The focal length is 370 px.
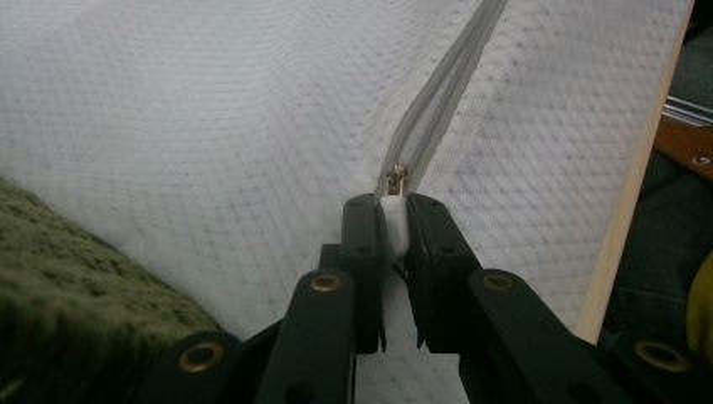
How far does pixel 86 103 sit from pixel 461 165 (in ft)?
0.599

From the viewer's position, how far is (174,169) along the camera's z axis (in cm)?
16.1

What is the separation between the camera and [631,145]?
0.440 feet

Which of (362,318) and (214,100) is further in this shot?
(214,100)

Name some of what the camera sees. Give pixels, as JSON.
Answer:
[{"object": "white mesh bag", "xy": [209, 127]}]

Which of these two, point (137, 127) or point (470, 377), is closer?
point (470, 377)

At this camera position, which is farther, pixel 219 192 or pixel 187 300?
pixel 219 192

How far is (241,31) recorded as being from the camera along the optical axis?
0.207m

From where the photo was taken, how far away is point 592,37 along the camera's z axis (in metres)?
0.136

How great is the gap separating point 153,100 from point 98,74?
0.038m

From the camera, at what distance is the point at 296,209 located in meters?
0.132

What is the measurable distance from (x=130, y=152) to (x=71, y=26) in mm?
107

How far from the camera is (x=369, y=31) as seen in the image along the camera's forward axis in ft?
0.619

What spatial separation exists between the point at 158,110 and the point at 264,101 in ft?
0.174

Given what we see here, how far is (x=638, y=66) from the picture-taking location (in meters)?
0.142

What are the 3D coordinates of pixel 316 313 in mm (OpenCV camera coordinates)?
(-7, 20, 63)

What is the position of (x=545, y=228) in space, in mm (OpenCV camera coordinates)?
(61, 9, 116)

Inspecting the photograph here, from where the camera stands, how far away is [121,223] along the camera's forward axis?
0.136 metres
